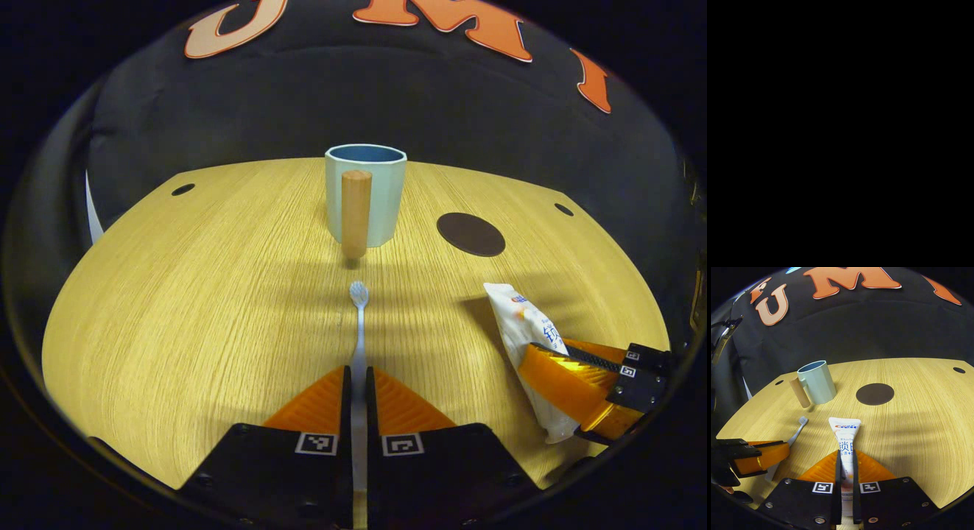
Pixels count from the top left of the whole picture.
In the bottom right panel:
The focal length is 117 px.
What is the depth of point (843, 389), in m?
0.325
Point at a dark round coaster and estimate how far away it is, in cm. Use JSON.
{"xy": [874, 393], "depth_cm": 26.7}
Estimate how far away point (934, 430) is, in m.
0.142
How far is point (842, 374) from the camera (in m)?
0.418
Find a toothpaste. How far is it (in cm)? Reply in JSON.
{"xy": [845, 438], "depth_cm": 14.6}
